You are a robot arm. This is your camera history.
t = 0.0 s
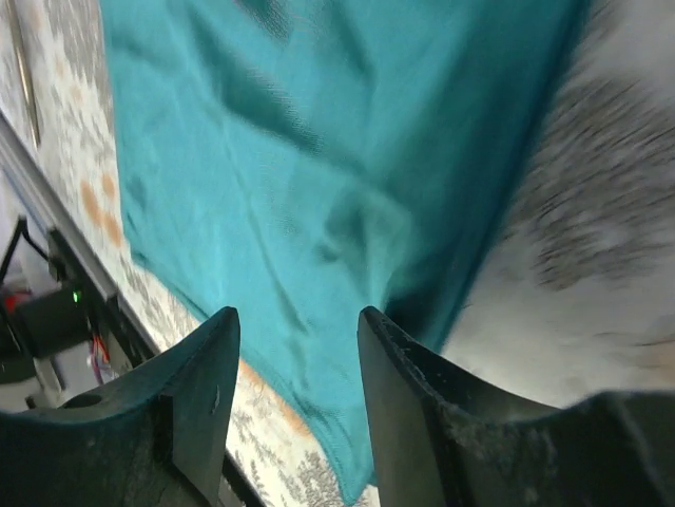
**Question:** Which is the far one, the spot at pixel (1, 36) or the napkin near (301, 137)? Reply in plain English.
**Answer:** From the camera's viewpoint, the farther of the spot at pixel (1, 36) and the napkin near (301, 137) is the spot at pixel (1, 36).

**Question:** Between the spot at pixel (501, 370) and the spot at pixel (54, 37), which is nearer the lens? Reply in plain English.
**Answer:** Between the spot at pixel (54, 37) and the spot at pixel (501, 370), the one closer to the camera is the spot at pixel (501, 370).

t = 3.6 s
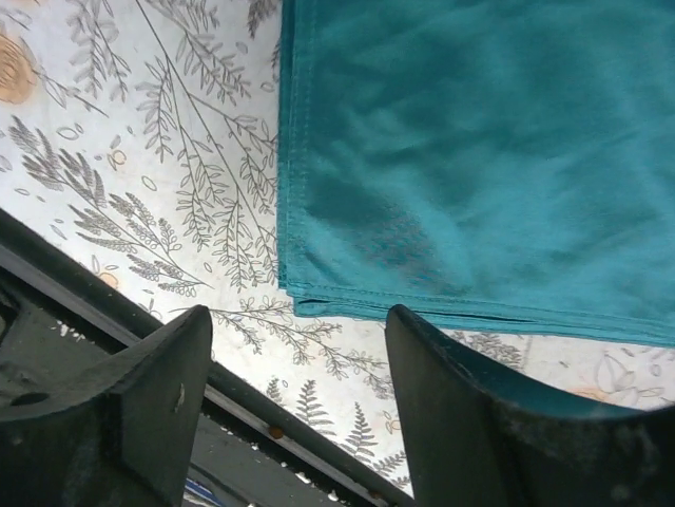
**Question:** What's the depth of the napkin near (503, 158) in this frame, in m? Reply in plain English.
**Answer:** The napkin near (503, 158) has a depth from the camera of 0.186 m.

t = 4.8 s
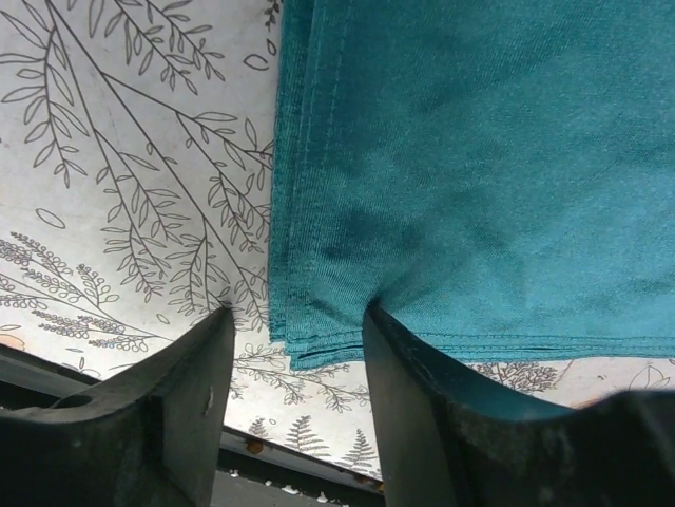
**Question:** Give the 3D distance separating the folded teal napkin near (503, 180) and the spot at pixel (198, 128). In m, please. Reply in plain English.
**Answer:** Taking depth into account, the folded teal napkin near (503, 180) and the spot at pixel (198, 128) are 0.078 m apart.

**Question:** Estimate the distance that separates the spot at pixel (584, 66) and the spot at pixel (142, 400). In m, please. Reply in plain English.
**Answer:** The distance separating the spot at pixel (584, 66) and the spot at pixel (142, 400) is roughly 0.112 m.

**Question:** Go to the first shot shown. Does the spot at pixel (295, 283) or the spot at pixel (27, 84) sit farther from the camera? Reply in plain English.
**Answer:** Looking at the spot at pixel (295, 283) and the spot at pixel (27, 84), the one further back is the spot at pixel (27, 84).

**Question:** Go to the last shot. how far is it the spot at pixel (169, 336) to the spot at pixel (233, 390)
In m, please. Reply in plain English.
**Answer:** Taking depth into account, the spot at pixel (169, 336) and the spot at pixel (233, 390) are 0.040 m apart.

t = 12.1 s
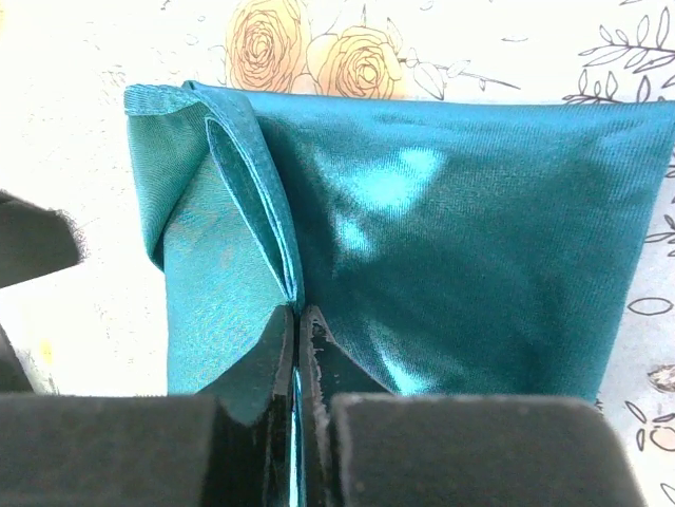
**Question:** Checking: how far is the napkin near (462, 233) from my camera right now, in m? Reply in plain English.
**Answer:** The camera is separated from the napkin near (462, 233) by 0.115 m.

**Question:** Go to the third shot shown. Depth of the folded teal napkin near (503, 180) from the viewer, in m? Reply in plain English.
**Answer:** Along the camera's viewing axis, the folded teal napkin near (503, 180) is 0.123 m out.

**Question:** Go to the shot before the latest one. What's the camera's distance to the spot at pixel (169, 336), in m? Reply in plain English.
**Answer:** The distance from the camera to the spot at pixel (169, 336) comes out to 0.151 m.

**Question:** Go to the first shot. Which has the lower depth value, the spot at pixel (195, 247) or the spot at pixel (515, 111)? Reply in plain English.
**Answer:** Between the spot at pixel (195, 247) and the spot at pixel (515, 111), the lens is nearest to the spot at pixel (515, 111).

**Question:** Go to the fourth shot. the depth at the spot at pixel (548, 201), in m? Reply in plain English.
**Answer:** As far as I can tell, the spot at pixel (548, 201) is 0.104 m from the camera.

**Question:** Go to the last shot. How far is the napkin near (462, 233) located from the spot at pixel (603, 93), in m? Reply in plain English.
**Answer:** From the napkin near (462, 233) to the spot at pixel (603, 93) it is 0.041 m.

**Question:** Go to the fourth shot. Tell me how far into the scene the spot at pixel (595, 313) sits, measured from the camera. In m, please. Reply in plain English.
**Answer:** The distance from the camera to the spot at pixel (595, 313) comes out to 0.104 m.

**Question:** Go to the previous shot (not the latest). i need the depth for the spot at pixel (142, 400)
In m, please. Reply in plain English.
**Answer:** The depth of the spot at pixel (142, 400) is 0.071 m.

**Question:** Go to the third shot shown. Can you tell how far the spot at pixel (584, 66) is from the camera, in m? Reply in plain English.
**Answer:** The distance from the camera to the spot at pixel (584, 66) is 0.104 m.

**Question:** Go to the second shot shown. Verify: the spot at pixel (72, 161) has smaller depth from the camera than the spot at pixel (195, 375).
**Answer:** no

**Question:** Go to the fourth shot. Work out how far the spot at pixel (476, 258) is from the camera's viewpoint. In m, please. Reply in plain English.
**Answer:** In camera coordinates, the spot at pixel (476, 258) has a depth of 0.115 m.

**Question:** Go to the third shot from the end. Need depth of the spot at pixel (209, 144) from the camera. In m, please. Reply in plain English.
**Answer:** The depth of the spot at pixel (209, 144) is 0.187 m.

